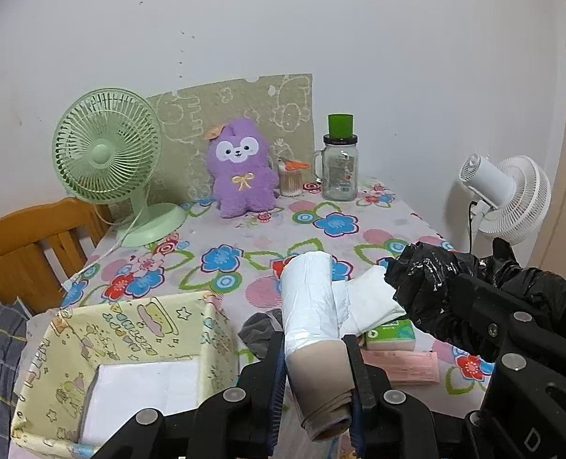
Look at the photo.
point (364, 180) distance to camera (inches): 29.0
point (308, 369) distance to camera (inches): 3.6
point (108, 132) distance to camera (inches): 16.1
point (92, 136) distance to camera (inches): 15.7
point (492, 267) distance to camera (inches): 4.1
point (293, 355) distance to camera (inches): 3.9
